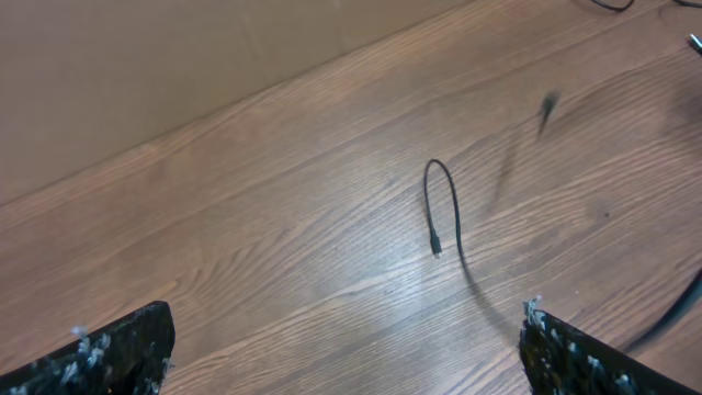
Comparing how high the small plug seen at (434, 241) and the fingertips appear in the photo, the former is higher.
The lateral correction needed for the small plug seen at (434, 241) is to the right.
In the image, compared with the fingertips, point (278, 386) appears lower.
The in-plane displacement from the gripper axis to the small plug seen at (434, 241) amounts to 0.121 m to the right and 0.217 m down.
